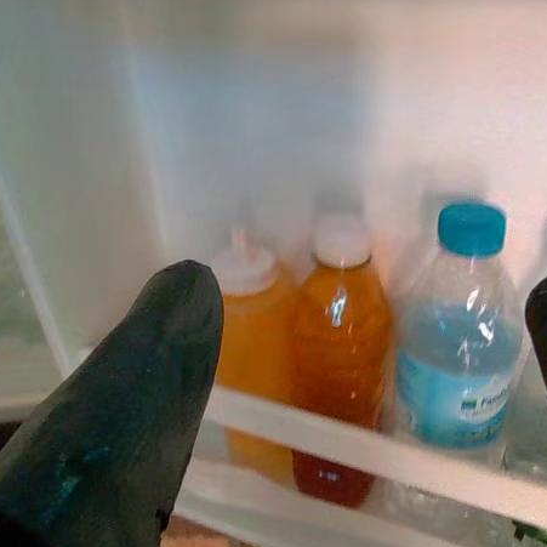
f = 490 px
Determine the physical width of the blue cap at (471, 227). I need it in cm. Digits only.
2.8
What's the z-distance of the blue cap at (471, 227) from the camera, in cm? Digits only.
21.1
